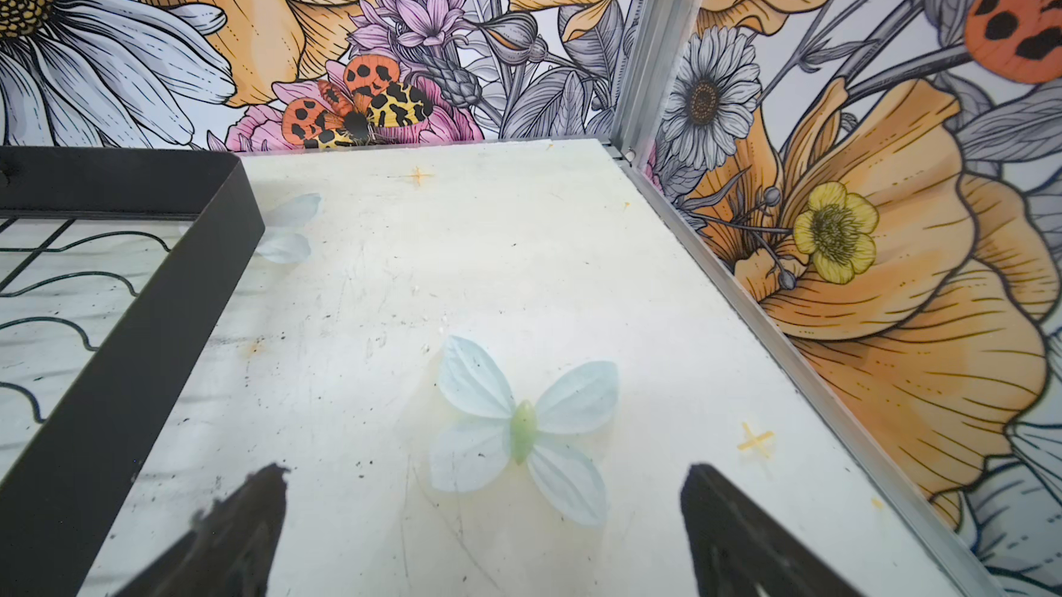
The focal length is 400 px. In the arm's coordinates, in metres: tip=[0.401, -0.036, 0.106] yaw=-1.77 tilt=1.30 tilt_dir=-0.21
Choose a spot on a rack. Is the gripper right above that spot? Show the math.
Rack: pixel (125, 352)
Going straight down, the gripper lands at: (470, 592)
Error right in the picture ≈ -0.140 m
Error up in the picture ≈ 0.061 m
Picture right, in the arm's axes = (cos(yaw), sin(yaw)) = (cos(-1.77), sin(-1.77)) = (-0.198, -0.980)
Picture up, in the arm's axes = (-sin(yaw), cos(yaw)) = (0.980, -0.198)
Move = error right × picture right + error up × picture up = -0.140 × (-0.198, -0.980) + 0.061 × (0.980, -0.198) = (0.088, 0.125) m
Goal = tip + move = (0.401, -0.036) + (0.088, 0.125) = (0.489, 0.089) m
Distance to move = √(0.088² + 0.125²) = 0.153 m
Lined up (within 0.02 m)? 0.153 ≥ 0.02, so no
